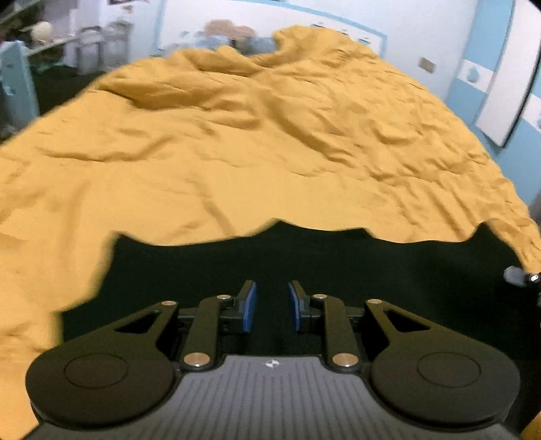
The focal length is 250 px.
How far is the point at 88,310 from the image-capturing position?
174 mm

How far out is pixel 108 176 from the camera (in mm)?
314

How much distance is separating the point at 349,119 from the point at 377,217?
27.2 cm

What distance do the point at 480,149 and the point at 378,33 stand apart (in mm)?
1428

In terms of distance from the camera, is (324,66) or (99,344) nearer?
(99,344)

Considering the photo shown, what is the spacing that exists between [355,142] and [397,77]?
464 mm

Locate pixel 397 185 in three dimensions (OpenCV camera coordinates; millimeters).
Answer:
(255, -83, 466)

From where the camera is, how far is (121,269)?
0.217 meters

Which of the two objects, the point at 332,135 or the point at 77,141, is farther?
the point at 332,135

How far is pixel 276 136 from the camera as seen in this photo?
0.515m

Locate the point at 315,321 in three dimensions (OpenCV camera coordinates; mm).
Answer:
(18, 38, 97)

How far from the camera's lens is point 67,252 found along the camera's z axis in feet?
0.696

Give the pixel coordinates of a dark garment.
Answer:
(338, 264)

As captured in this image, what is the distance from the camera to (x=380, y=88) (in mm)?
626

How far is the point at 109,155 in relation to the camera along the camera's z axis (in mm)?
357

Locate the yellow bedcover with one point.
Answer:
[237, 152]

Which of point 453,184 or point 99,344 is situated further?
point 453,184

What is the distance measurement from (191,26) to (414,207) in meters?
1.642

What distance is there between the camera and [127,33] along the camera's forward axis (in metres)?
1.033
